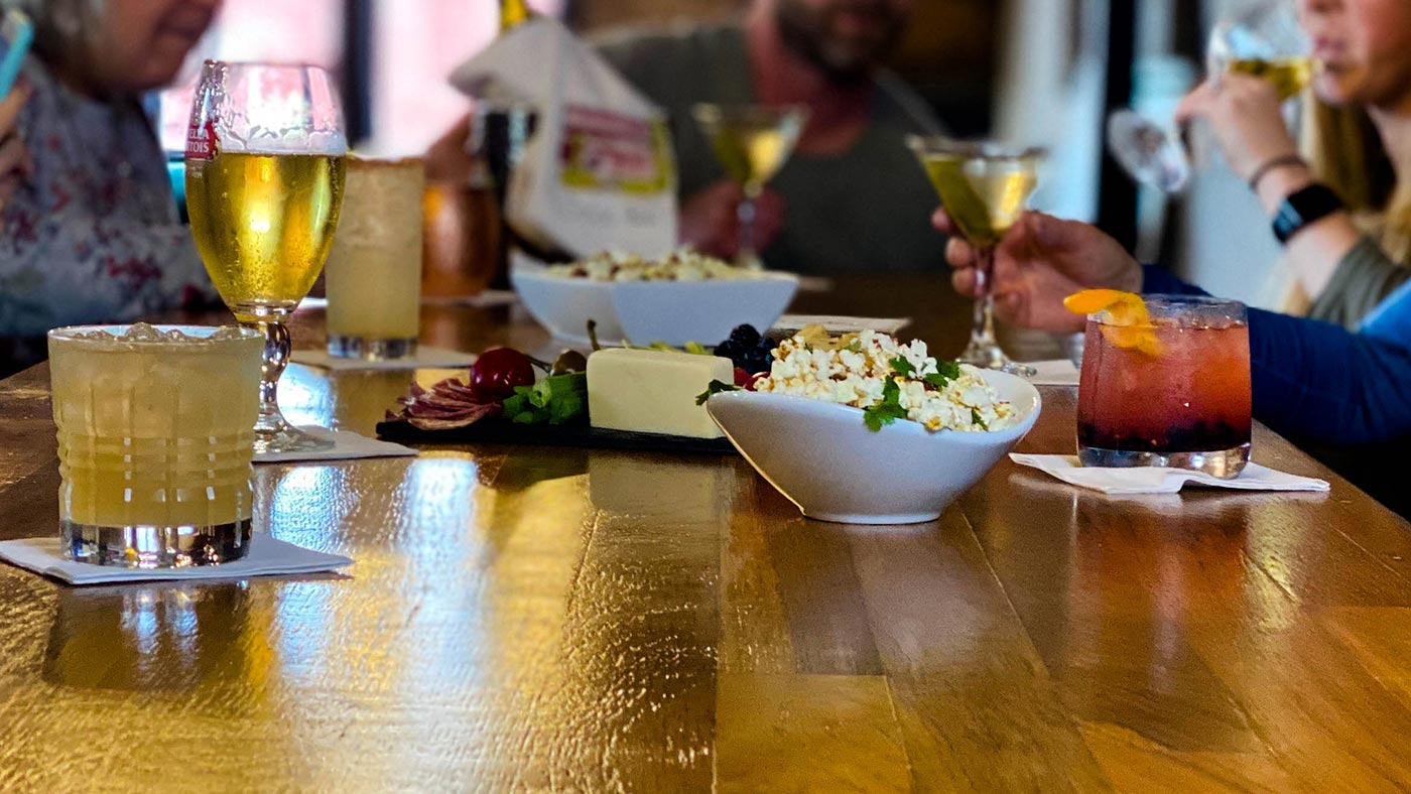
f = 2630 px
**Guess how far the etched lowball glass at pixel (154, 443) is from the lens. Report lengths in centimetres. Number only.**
107.0

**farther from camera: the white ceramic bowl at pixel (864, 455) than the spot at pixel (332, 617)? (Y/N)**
Y

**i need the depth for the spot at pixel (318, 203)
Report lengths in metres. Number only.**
1.327

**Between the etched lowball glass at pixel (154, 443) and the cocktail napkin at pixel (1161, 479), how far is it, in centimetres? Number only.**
49.2

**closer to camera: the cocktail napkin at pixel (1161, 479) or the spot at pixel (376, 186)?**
cocktail napkin at pixel (1161, 479)

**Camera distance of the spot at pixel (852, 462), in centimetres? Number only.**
117.2

